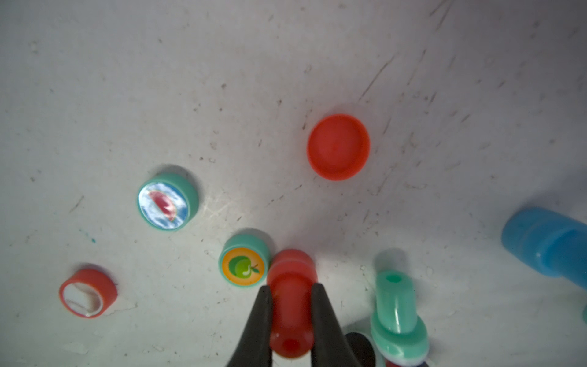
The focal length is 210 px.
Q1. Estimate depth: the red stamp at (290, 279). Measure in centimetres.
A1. 9.5 centimetres

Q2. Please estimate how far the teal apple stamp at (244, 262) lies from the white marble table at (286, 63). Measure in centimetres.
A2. 9.0 centimetres

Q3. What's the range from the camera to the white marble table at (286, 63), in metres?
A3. 0.085 metres

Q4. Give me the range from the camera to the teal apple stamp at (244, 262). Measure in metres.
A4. 0.106 metres

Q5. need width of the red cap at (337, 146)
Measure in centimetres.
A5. 2.7 centimetres

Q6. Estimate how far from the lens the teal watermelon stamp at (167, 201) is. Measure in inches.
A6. 3.8 inches

